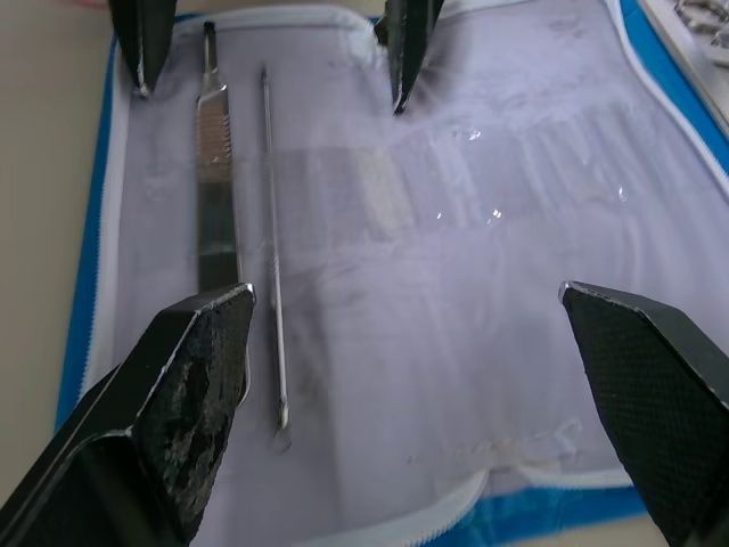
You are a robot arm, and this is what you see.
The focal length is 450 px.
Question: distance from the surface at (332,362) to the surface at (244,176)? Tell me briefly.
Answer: About 6.0 centimetres, straight-line.

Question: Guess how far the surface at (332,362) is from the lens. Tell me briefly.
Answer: Depth: 10.6 centimetres.

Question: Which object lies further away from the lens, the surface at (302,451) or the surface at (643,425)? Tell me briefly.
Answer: That's the surface at (302,451).

